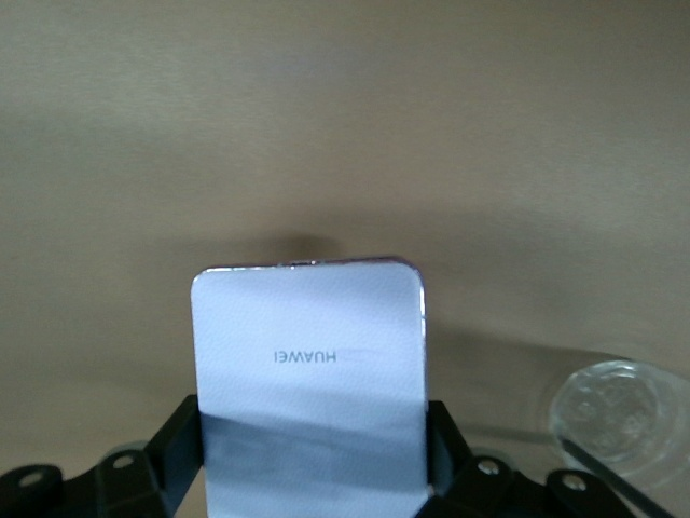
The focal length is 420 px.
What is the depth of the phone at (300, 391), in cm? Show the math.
Physical size ~ 7.3 cm
Endpoints: (198, 396), (424, 386)
Size in pixels = sqrt((424 - 198)**2 + (396 - 386)**2) = 226 px
Distance from the camera = focal length * physical size / size in pixels = 420 * 7.3 / 226 = 13.6 cm
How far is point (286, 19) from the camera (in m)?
0.164
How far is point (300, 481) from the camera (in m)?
0.133
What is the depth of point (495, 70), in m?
0.170
